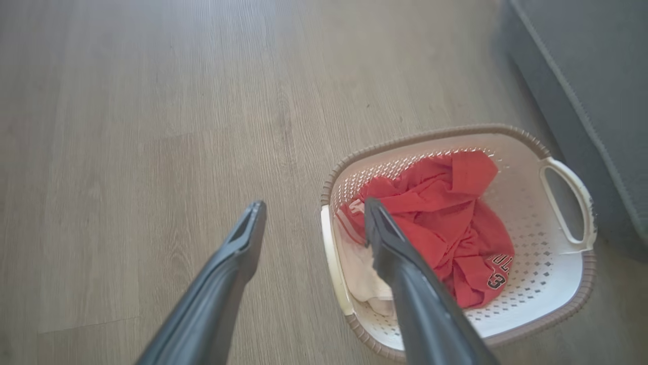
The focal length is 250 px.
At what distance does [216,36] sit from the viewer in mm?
560

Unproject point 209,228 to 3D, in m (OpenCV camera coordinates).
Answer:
(-0.195, 0.098, 0.430)

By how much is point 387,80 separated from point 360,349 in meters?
0.49

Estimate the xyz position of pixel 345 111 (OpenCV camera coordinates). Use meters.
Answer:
(0.047, -0.124, 0.499)

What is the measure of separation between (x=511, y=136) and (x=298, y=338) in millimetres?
418

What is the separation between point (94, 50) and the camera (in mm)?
556

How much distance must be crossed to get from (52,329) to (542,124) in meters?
0.97

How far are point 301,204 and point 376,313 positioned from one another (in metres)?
0.21

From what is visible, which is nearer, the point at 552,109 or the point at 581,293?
the point at 581,293

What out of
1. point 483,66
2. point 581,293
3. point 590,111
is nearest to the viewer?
point 581,293

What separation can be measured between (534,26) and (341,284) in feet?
1.68

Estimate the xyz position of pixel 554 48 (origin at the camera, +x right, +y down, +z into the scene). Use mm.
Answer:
(370, -197, 373)

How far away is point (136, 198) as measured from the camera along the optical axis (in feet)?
1.48

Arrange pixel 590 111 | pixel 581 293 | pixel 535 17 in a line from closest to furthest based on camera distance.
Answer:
pixel 581 293 → pixel 590 111 → pixel 535 17

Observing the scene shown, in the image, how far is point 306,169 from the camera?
1.521 ft

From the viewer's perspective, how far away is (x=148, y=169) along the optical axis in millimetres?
468

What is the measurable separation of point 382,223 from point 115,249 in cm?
52.3

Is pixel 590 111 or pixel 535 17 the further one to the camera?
pixel 535 17

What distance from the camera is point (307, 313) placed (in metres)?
0.39

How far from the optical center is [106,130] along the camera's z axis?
0.50m

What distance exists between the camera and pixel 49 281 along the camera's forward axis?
40.9cm

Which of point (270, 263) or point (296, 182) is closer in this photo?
point (270, 263)

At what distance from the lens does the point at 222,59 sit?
1.774 ft
